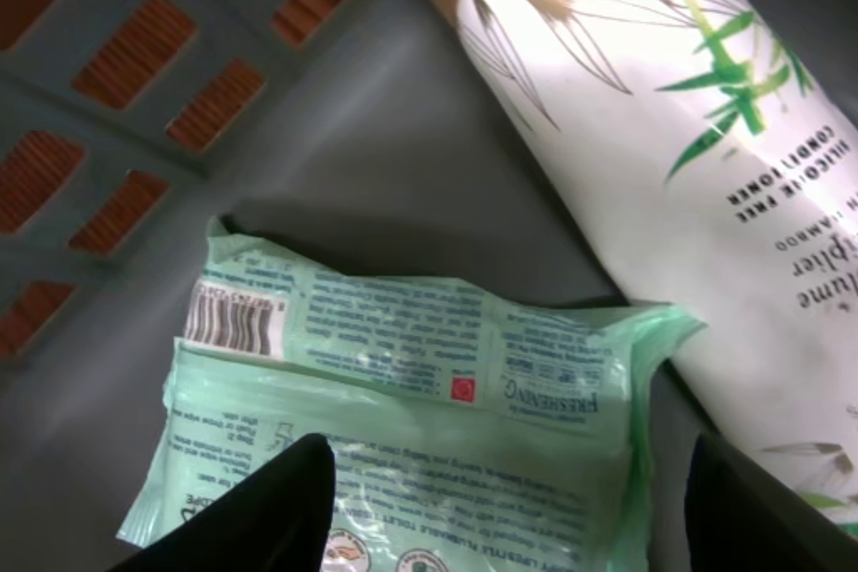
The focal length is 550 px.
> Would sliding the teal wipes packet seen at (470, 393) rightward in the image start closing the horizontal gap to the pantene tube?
Yes.
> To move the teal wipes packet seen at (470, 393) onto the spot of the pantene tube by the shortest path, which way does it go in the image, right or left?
Right.
